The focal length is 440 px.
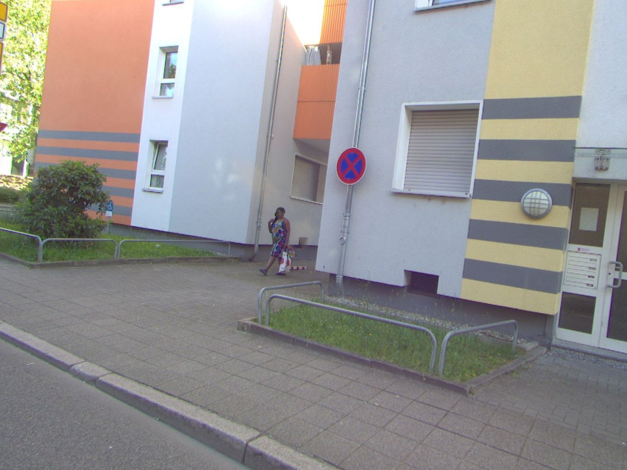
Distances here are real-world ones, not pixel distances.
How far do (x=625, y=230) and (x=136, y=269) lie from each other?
28.8 feet

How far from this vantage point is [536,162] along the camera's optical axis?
5.62 meters

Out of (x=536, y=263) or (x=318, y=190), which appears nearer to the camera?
(x=536, y=263)

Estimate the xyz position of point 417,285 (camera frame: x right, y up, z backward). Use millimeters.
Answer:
(1668, -780, -6865)

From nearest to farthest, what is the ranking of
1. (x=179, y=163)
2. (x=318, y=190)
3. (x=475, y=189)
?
(x=475, y=189) → (x=179, y=163) → (x=318, y=190)

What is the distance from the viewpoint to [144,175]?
14183 millimetres

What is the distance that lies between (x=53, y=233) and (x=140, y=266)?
6.25ft

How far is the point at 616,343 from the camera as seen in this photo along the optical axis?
17.6 feet

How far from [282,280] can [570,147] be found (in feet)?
20.7

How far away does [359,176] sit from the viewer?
699 centimetres

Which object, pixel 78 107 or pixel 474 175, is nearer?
pixel 474 175

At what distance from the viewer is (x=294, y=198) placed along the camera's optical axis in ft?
47.4

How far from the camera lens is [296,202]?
45.9 ft

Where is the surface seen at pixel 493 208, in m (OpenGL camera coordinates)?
(2.54, 0.36, -5.94)

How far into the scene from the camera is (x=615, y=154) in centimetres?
515

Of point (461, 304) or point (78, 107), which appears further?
point (78, 107)

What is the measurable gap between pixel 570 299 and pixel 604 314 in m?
0.44

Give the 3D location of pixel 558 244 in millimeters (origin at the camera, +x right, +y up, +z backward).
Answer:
(3186, -116, -5404)

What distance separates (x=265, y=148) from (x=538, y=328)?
8.70m

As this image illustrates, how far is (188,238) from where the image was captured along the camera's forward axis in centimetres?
1341

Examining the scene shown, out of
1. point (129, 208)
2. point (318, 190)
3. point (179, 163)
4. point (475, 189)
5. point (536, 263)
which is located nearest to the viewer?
point (536, 263)

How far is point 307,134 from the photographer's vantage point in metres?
13.1

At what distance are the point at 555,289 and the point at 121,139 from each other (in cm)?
1367
